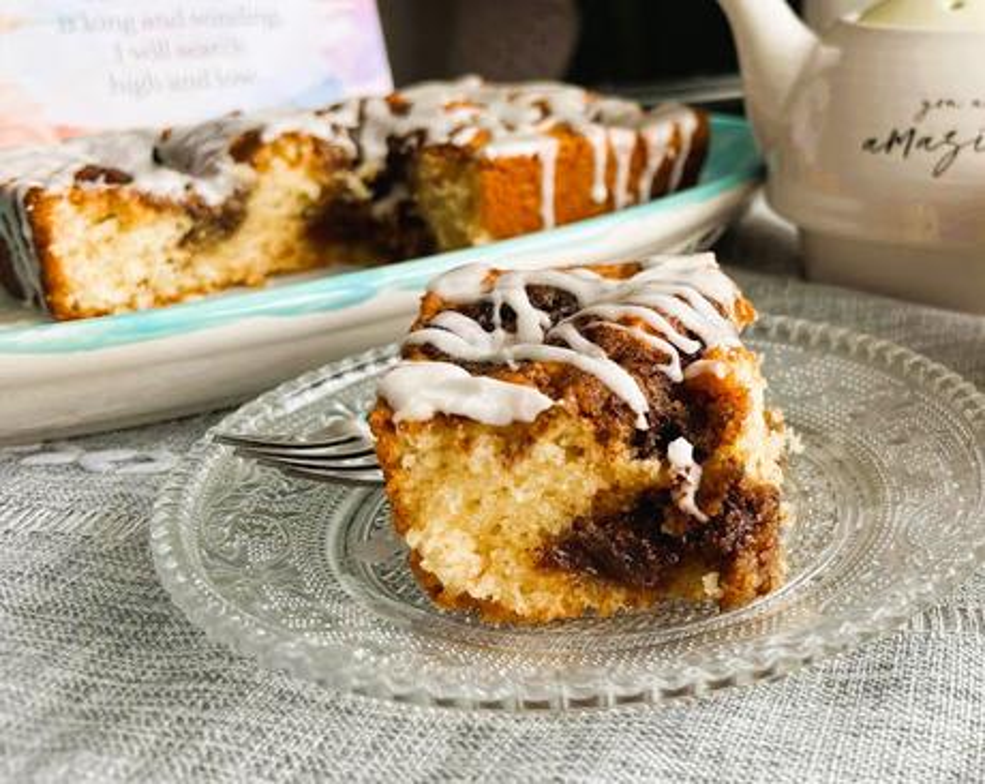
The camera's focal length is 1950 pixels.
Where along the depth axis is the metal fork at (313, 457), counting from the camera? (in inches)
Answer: 16.0
